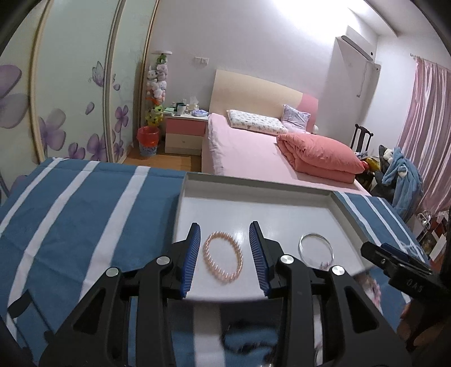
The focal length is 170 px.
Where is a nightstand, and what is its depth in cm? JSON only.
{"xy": [185, 130], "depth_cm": 179.2}
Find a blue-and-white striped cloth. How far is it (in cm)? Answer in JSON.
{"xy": [77, 219], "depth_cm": 18.7}
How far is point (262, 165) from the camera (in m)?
1.154
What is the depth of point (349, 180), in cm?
122.1
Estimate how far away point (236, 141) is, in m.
1.402
